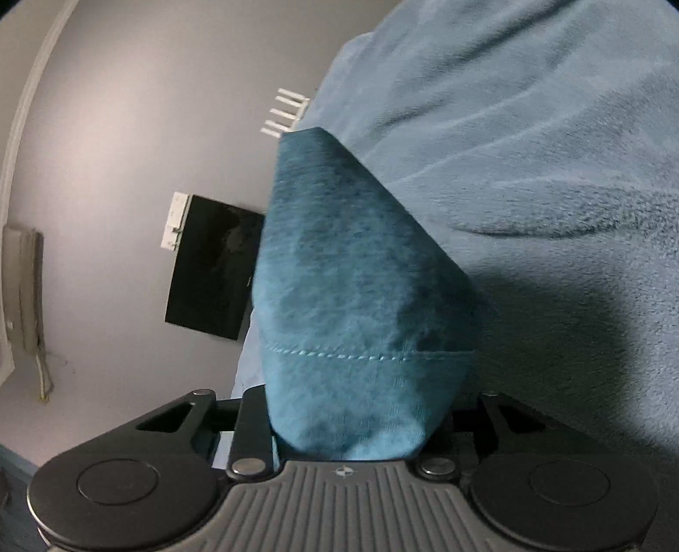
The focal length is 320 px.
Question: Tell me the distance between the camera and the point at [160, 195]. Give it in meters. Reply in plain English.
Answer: The range from the camera to the point at [160, 195] is 1.75 metres.

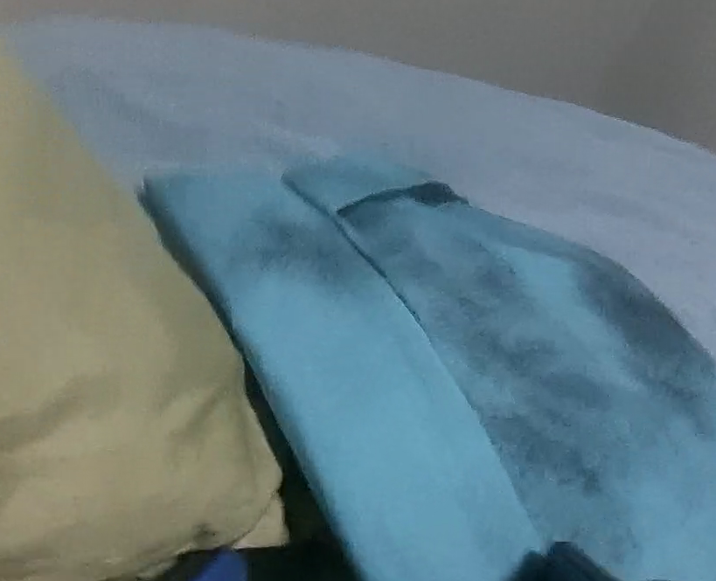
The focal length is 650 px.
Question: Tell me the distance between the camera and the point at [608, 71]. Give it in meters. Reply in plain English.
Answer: The range from the camera to the point at [608, 71] is 2.04 metres.

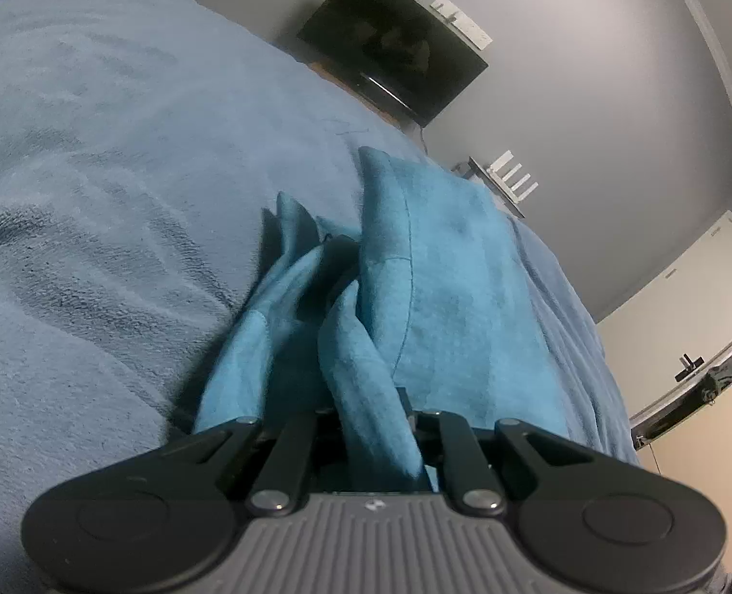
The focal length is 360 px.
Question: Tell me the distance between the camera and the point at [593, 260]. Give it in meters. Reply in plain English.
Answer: The range from the camera to the point at [593, 260] is 2.30 metres.

